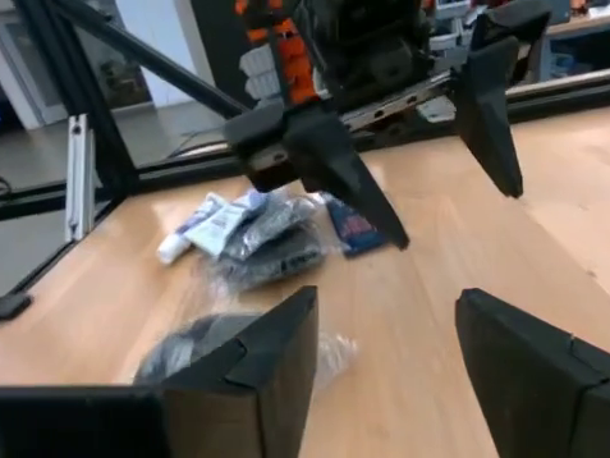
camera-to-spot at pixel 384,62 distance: 8.5 inches
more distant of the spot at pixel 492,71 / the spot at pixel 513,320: the spot at pixel 492,71
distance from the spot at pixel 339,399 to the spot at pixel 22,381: 7.6 inches
